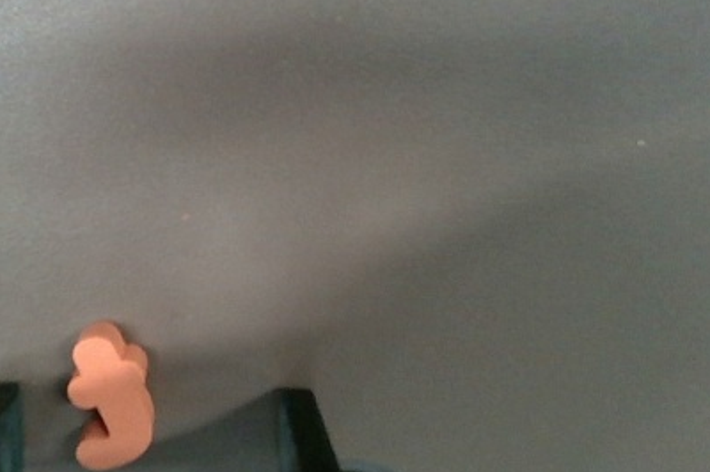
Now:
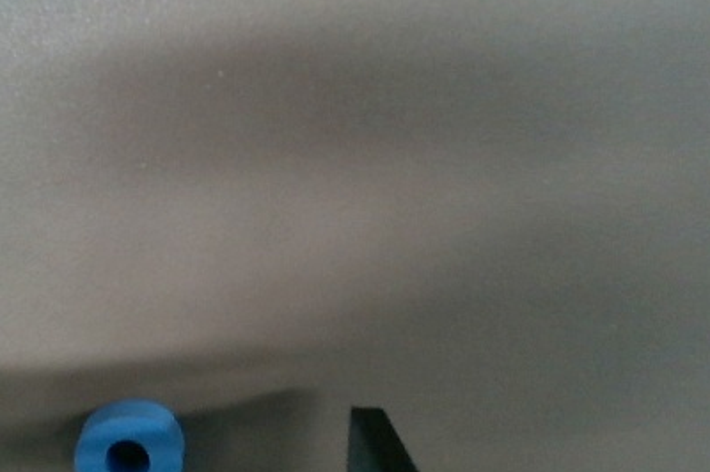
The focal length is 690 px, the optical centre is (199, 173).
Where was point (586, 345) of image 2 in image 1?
[313, 50]
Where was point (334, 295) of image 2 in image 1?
[9, 35]
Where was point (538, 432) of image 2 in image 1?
[283, 166]
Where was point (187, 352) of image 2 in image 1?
out of view
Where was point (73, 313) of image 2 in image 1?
out of view
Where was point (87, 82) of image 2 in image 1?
out of view
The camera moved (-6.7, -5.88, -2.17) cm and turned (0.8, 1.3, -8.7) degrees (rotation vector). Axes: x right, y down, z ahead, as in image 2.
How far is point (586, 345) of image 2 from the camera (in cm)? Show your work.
Same point in image 1: (313, 50)
Lens distortion: small
Without the rotation = (313, 50) rotated by (-0.8, -1.3, 8.7) degrees = (313, 78)
Shift in x = 313 − 586 = -273 px
Pixels from centre = 313 − 199 = 114 px
Depth = (focal length × move right − pixels from centre × move ahead) ÷ shift = (690 × (-6.7) − 114 × (-2.17)) ÷ (-273) = (-4623 − (-247.38)) ÷ (-273) = -4375.62 ÷ (-273) = 16.0 cm
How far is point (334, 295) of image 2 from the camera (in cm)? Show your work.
Same point in image 1: (9, 35)
Lens distortion: small
Without the rotation = (9, 35) rotated by (-0.8, -1.3, 8.7) degrees = (15, 16)
Shift in x = 15 − 334 = -319 px
Pixels from centre = 15 − 199 = -184 px
Depth = (focal length × move right − pixels from centre × move ahead) ÷ shift = (690 × (-6.7) − (-184) × (-2.17)) ÷ (-319) = (-4623 − 399.28) ÷ (-319) = -5022.28 ÷ (-319) = 15.7 cm
